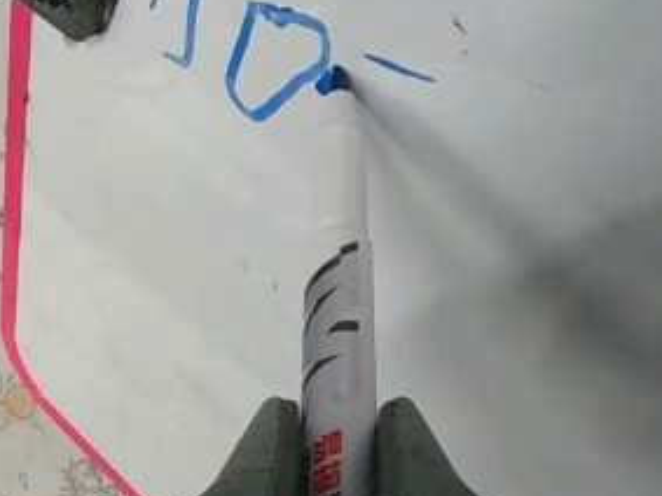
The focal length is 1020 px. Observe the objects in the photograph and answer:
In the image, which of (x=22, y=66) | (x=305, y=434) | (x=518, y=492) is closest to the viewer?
(x=305, y=434)

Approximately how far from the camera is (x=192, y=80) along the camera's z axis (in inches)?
7.97

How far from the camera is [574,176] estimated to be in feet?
0.505

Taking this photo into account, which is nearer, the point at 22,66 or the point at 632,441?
the point at 632,441

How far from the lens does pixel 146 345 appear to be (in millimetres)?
275

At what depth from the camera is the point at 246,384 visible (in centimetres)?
25.1

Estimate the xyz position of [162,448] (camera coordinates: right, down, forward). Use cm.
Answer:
(-5.0, 5.9, 29.8)

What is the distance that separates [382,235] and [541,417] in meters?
0.045

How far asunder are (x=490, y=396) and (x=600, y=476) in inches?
0.98

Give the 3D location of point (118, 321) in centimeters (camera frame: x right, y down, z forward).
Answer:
(-5.9, 2.1, 27.9)

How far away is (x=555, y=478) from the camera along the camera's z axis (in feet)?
0.627

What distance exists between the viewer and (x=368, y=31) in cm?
16.7

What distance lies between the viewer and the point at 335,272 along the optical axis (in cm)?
14.5

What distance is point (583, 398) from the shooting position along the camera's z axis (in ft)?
0.577

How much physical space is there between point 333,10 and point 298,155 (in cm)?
3.3

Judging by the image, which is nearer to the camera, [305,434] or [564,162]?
[305,434]

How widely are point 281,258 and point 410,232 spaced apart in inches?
1.54

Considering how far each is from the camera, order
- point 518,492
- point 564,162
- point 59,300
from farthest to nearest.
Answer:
point 59,300
point 518,492
point 564,162

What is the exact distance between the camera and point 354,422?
0.126m

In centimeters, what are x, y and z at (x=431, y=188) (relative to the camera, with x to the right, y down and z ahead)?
(1.7, -1.0, 17.5)

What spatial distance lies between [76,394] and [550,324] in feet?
0.646

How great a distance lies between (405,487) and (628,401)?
7.9cm

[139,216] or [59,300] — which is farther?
[59,300]
